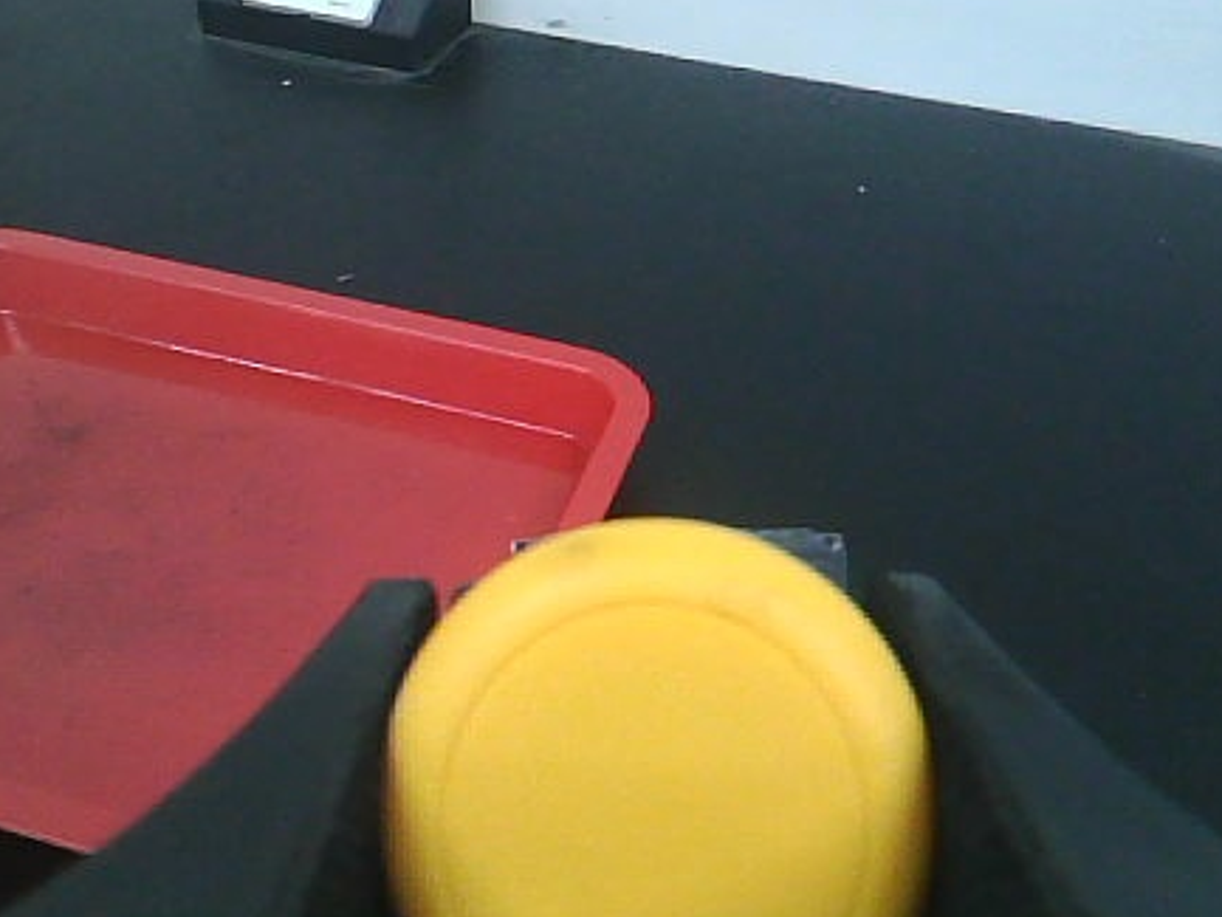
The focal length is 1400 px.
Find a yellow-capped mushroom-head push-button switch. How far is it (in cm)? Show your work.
Location: (656, 816)
Edges: (385, 787), (932, 787)
Span in pixels = 932 - 385 = 547 px
Actual span ≈ 3.5 cm
Depth = focal length * actual span / span in pixels = 1400 * 3.5 / 547 = 9.0 cm
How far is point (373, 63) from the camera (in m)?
0.847
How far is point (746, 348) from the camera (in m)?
0.635
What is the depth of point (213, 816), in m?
0.077
